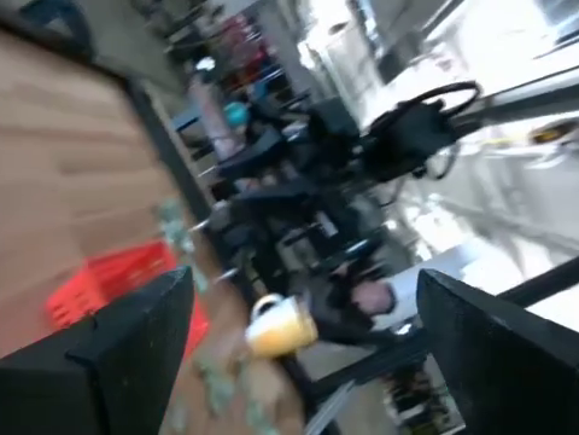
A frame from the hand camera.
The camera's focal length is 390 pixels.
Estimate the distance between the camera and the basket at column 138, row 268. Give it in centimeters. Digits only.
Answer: 42
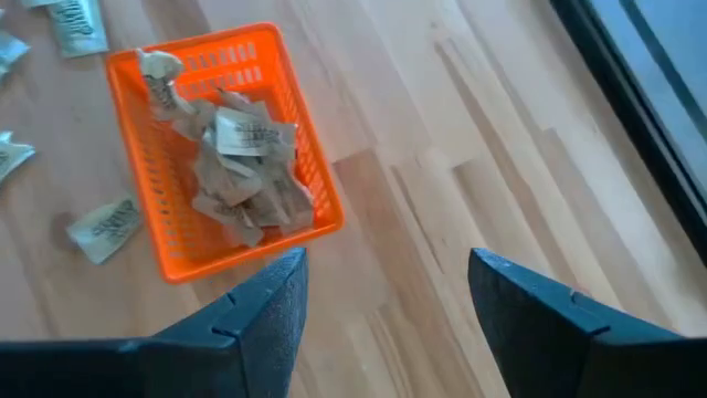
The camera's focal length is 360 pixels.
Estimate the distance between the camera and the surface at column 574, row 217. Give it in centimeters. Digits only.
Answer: 32
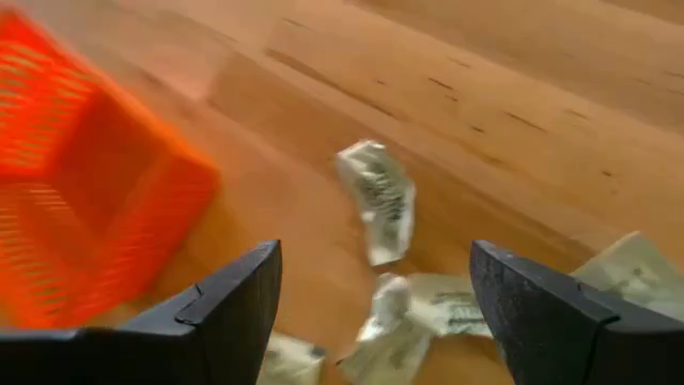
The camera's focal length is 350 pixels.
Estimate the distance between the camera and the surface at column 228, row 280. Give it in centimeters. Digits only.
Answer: 8
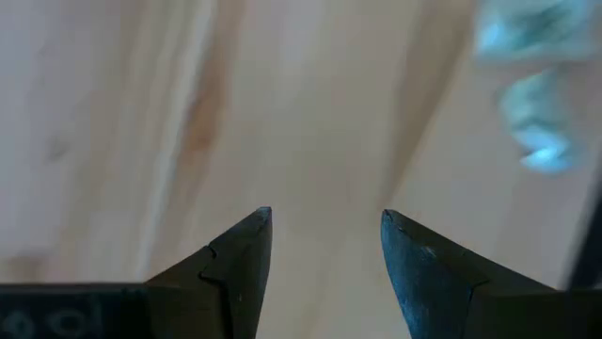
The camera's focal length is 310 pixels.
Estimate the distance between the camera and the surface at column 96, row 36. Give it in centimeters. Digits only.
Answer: 13
